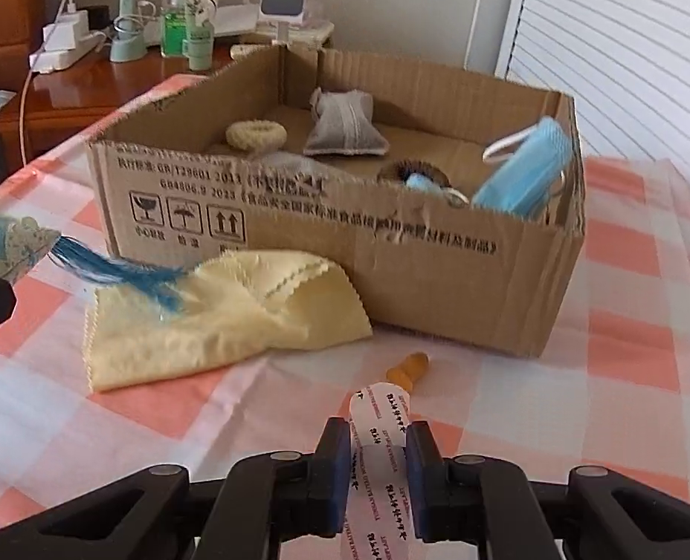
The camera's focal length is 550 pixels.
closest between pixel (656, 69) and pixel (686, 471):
pixel (686, 471)
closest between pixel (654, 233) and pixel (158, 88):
pixel (654, 233)
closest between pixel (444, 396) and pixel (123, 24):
pixel (444, 396)
